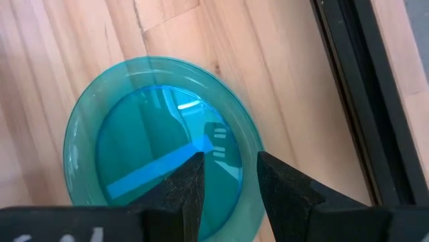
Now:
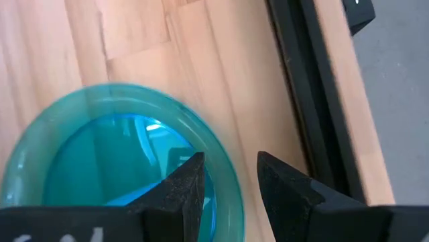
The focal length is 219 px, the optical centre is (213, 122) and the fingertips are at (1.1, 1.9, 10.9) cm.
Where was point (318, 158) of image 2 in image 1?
[361, 112]
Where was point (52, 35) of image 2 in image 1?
[92, 15]
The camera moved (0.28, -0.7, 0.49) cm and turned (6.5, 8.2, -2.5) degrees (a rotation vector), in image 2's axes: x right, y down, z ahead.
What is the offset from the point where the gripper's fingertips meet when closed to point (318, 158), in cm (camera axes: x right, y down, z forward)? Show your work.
Match in image 1: (361, 112)
Lens distortion: small, but the shift is too small to rely on once the turn is undone
Estimated depth ≈ 12.3 cm
Right of the camera = (x - centre x) * depth / focal length = (318 - 213) * 12.3 / 219 = 5.9 cm
Down from the camera = (y - centre y) * depth / focal length = (158 - 122) * 12.3 / 219 = 2.0 cm
From the fingertips = (right, down, depth) - fingertips = (5.9, 2.0, 12.3) - (1.1, 1.9, 10.9) = (4.8, 0.1, 1.4) cm
Would the fingertips close on that exact spot? maybe
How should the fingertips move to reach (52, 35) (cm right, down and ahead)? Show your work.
Match in image 1: (92, 15)
Lens distortion: small
Without the rotation = (92, 15) rotated by (-6.5, -8.2, 2.5) degrees = (60, 30)
Disparity in x = 60 - 52 = 8 px, too small to triangulate
Estimated depth ≈ 16.3 cm
Right of the camera ≈ -12.2 cm
Down from the camera ≈ -6.5 cm
From the fingertips = (right, down, depth) - fingertips = (-12.2, -6.5, 16.3) - (1.1, 1.9, 10.9) = (-13.3, -8.4, 5.4) cm
Would the fingertips close on that exact spot? no
